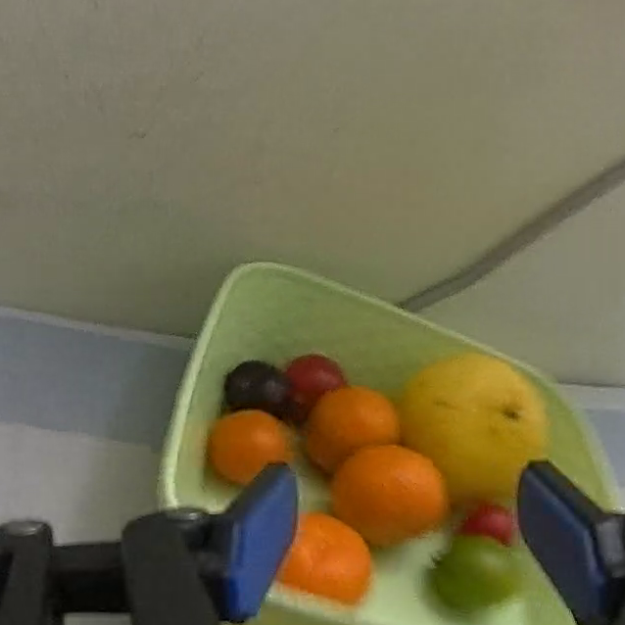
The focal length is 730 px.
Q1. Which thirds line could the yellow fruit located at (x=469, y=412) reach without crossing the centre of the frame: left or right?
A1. right

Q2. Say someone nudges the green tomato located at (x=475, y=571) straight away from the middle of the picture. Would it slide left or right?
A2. right

